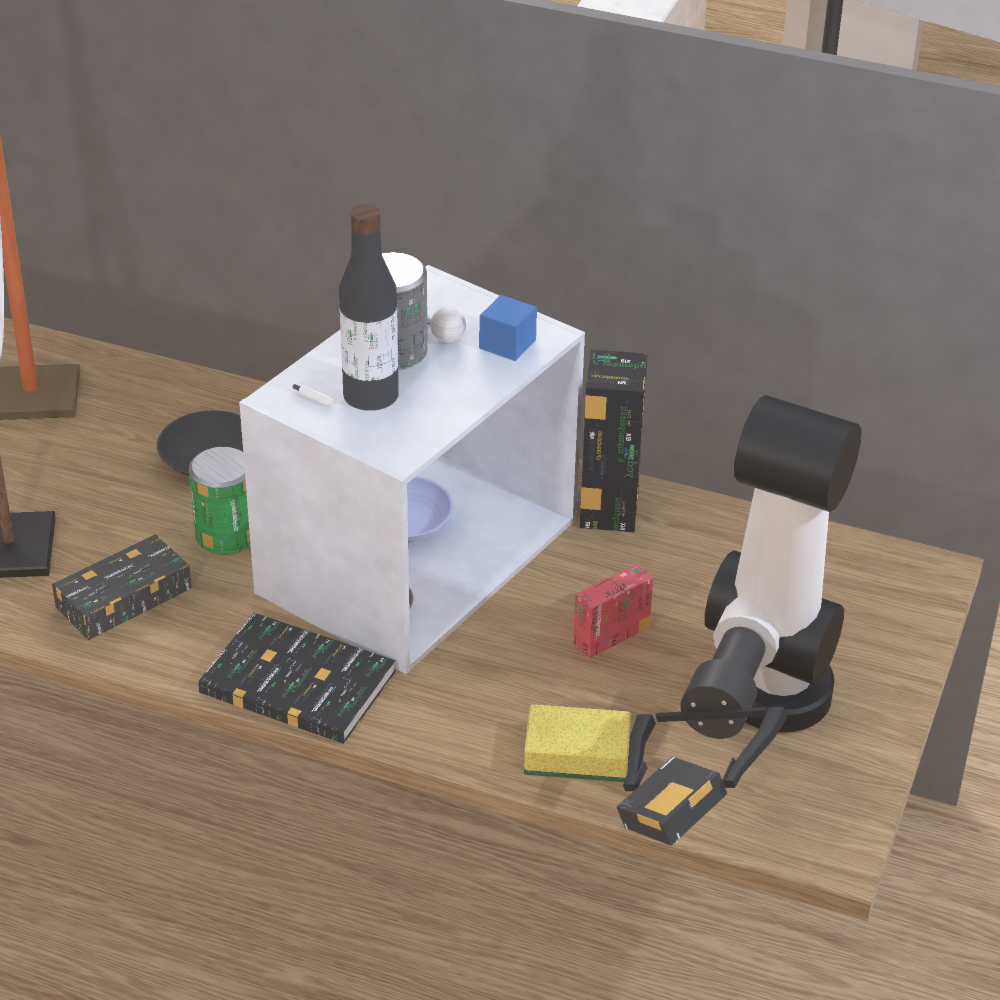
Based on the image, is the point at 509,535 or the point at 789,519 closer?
the point at 789,519

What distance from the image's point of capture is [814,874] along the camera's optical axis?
7.422 ft

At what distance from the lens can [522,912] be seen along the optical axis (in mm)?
3158

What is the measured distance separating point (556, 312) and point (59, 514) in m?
0.752

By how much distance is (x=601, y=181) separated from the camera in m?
2.877

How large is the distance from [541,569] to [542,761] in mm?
330

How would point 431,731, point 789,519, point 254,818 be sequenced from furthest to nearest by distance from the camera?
point 254,818 > point 431,731 > point 789,519

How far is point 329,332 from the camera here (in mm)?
3204

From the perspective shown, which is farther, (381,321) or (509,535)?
(509,535)

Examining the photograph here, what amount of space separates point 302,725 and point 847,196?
0.959 metres

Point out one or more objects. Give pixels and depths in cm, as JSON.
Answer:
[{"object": "bottle", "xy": [368, 318], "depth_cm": 231.3}, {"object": "box", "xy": [122, 586], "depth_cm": 252.6}]

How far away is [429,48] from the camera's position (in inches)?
112.18

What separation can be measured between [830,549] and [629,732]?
1.397 ft

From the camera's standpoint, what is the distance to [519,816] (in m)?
2.349

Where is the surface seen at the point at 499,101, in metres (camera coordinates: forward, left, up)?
(2.860, 0.001, 0.510)

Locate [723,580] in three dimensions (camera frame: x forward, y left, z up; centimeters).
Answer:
(237.9, -23.8, -8.6)

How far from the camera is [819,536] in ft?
7.378

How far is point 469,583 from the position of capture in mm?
2581
